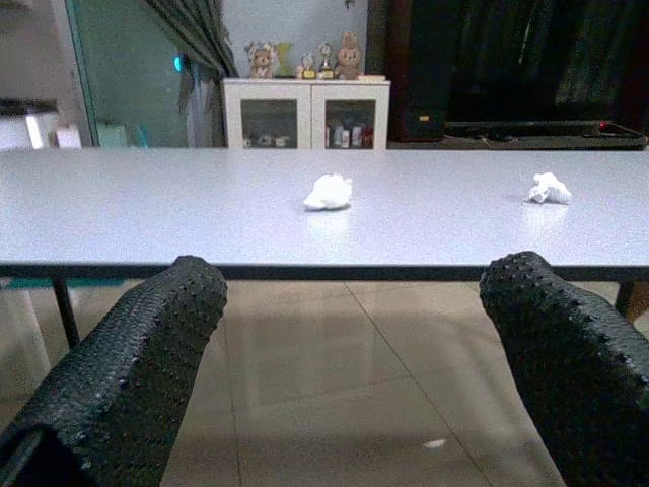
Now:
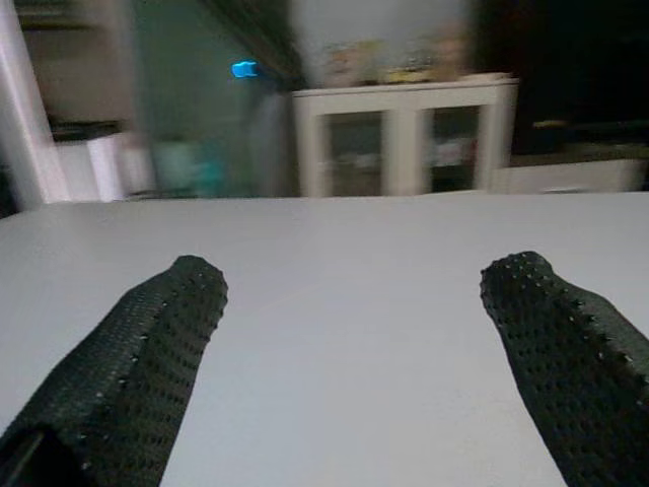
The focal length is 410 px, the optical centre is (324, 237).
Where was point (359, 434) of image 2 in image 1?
[232, 222]
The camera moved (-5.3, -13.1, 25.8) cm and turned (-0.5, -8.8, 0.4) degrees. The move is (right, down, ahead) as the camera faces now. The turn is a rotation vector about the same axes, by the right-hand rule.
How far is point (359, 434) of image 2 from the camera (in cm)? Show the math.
Same point in image 1: (232, 222)
Lens distortion: small
Corrected for the turn = (232, 222) rotated by (0.5, 8.8, -0.4) degrees = (296, 219)
Parallax in y = 219 - 434 = -215 px
Pixels from centre = 219 - 237 = -18 px
Depth = (focal length * move down - pixels from centre * move ahead) / parallax = (410 * (-13.1) - (-18) * 25.8) / (-215) = (-5371 - (-464.4)) / (-215) = -4906.6 / (-215) = 22.8 cm
